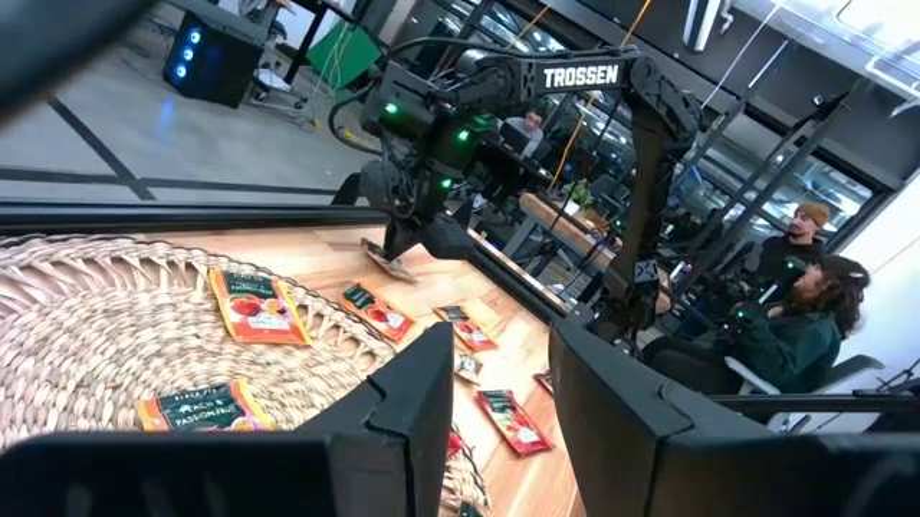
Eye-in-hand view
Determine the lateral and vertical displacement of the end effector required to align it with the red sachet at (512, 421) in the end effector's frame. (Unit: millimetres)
Right by 37 mm, down by 244 mm
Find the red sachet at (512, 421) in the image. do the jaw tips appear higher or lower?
Higher
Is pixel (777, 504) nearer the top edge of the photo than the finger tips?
No
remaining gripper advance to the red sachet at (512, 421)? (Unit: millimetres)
277 mm
